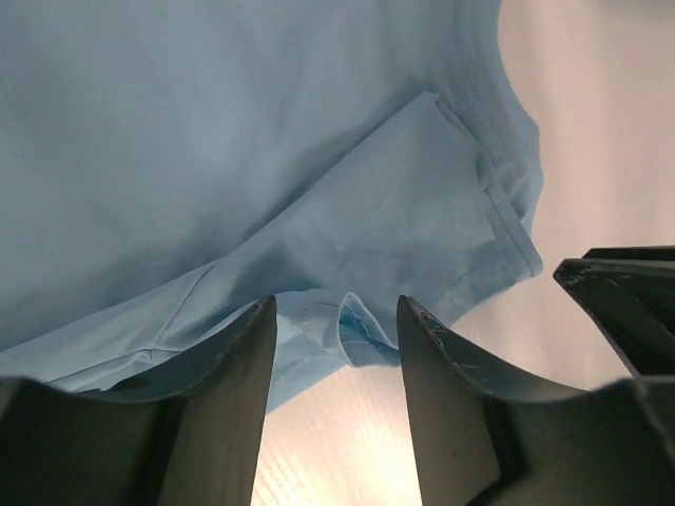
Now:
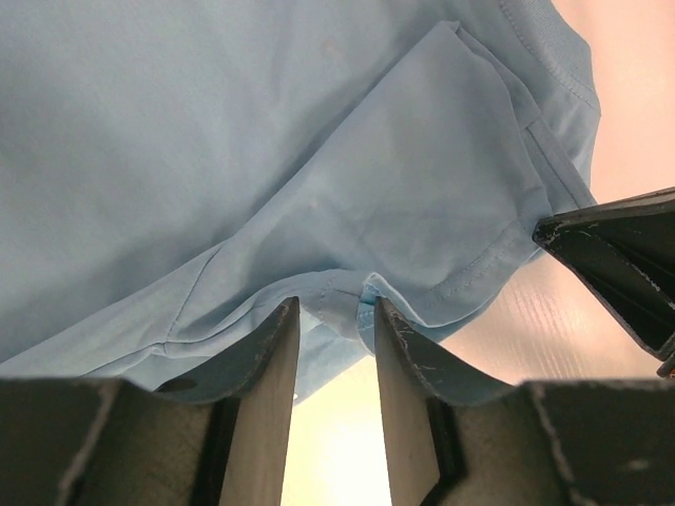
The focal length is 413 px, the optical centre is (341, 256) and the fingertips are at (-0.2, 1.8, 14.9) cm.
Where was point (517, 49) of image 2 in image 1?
[483, 122]
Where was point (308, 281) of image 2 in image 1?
[292, 298]
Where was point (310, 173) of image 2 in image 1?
[302, 207]
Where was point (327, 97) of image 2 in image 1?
[323, 143]
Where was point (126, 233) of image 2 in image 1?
[124, 244]
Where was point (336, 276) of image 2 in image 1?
[319, 293]
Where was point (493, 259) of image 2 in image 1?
[448, 300]
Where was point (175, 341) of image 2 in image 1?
[162, 348]
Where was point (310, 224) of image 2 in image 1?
[297, 251]
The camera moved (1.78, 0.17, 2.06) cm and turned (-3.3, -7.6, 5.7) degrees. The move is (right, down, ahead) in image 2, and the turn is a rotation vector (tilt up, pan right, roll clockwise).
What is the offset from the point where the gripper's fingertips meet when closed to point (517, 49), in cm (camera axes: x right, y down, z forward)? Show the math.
In image 1: (483, 122)
Lens distortion: small, but the parallax is too slight for a reliable depth
Estimated depth ≈ 20.3 cm
Right of the camera ≈ 8.8 cm
Down from the camera ≈ -10.3 cm
From the fingertips = (right, down, depth) − fingertips = (8.8, -10.3, 20.3) − (-0.2, 1.8, 14.9) = (9.0, -12.1, 5.4) cm
Would closing now pinch that exact spot? no
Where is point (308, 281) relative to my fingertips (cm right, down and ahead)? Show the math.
In image 1: (292, 298)
Lens distortion: small
Without the rotation = (292, 298) rotated by (3.3, 7.6, -5.7) degrees = (350, 276)
Parallax in x = 350 − 308 = 42 px
Pixels from centre = 350 − 341 = 9 px
Depth = (focal length × move right − pixels from centre × move ahead) ÷ parallax = (413 × 1.78 − 9 × 2.06) ÷ 42 = (735.14 − 18.54) ÷ 42 = 716.6 ÷ 42 = 17.1 cm
Right of the camera = (x − centre x) × depth ÷ focal length = (308 − 341) × 17.1 ÷ 413 = -1.4 cm
Down from the camera = (y − centre y) × depth ÷ focal length = (281 − 256) × 17.1 ÷ 413 = 1.0 cm
From the fingertips = (right, down, depth) − fingertips = (-1.4, 1.0, 17.1) − (-0.2, 1.8, 14.9) = (-1.2, -0.8, 2.2) cm
Would closing now pinch that exact spot? no
